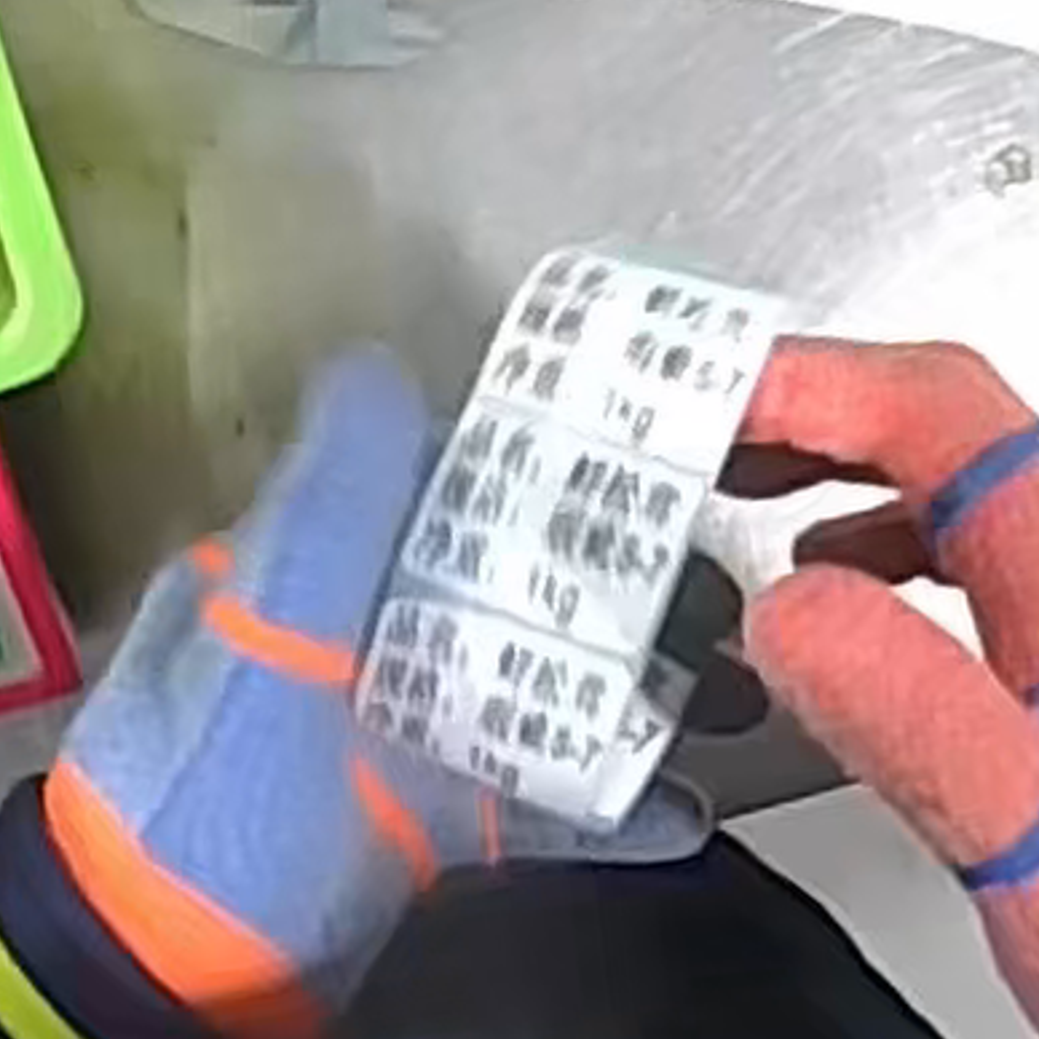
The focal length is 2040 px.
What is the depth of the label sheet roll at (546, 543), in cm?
31.9
